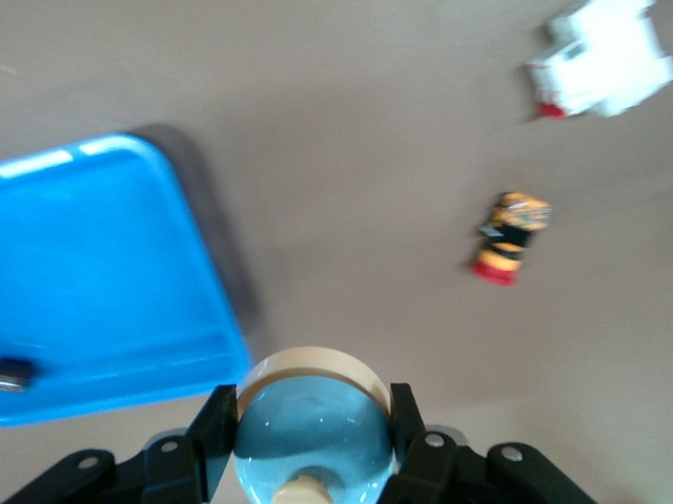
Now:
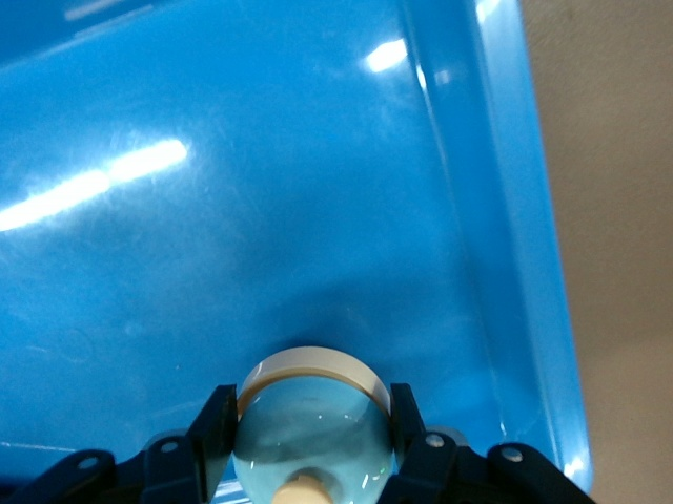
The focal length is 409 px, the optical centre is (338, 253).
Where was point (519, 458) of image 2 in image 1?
on the gripper
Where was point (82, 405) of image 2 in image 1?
[47, 323]
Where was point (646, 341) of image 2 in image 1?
[288, 310]
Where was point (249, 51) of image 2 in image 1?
[105, 191]
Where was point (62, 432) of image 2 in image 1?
[38, 334]
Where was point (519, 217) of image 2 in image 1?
[198, 264]
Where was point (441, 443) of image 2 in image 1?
on the gripper
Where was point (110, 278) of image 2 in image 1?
[56, 270]
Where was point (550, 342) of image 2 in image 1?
[220, 308]
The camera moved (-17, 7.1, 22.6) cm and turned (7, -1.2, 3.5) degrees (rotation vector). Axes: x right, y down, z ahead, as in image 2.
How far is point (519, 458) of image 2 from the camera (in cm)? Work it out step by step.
In image 1: it moves with the camera, so can't triangulate
Depth by eye ≈ 10.1 cm
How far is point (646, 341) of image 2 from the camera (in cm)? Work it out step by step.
In image 1: (288, 310)
Lens distortion: small
Without the rotation = (288, 310) rotated by (-7, 1.2, -3.5) degrees = (301, 365)
Disparity in x = 301 − 646 = -345 px
Pixels from centre = 301 − 338 = -37 px
Depth = (focal length × move right − pixels from centre × move ahead) ÷ disparity = (409 × (-17) − (-37) × 22.6) ÷ (-345) = (-6953 − (-836.2)) ÷ (-345) = -6116.8 ÷ (-345) = 17.7 cm
